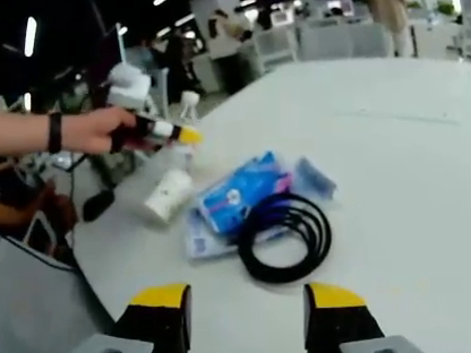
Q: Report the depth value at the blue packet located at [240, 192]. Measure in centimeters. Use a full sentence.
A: The z-distance from the camera to the blue packet located at [240, 192] is 34.2 cm.
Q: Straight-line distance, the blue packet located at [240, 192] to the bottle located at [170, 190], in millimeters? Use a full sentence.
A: The real-world distance between the blue packet located at [240, 192] and the bottle located at [170, 190] is approximately 110 mm.
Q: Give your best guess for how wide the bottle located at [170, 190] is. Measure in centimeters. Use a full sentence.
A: The width across the bottle located at [170, 190] works out to 5.3 cm.
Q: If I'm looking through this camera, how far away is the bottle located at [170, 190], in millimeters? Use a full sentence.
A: Along the camera's viewing axis, the bottle located at [170, 190] is 362 mm out.
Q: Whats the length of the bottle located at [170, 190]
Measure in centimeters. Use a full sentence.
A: At its longest, the bottle located at [170, 190] measures roughly 8.3 cm.
